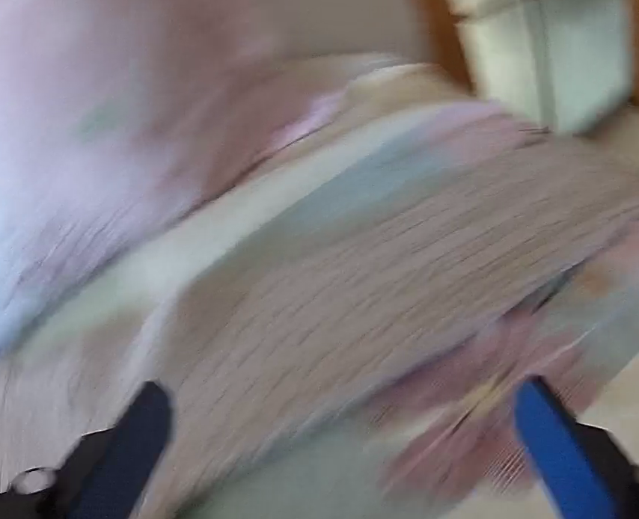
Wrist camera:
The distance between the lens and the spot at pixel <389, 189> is 28.8 centimetres.
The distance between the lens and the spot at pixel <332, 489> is 18.5 centimetres.
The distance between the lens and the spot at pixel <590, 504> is 6.6 centimetres.
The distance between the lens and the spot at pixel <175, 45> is 29.6 centimetres.
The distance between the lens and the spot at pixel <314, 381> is 22.6 centimetres.
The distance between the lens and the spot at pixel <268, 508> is 19.0 centimetres.
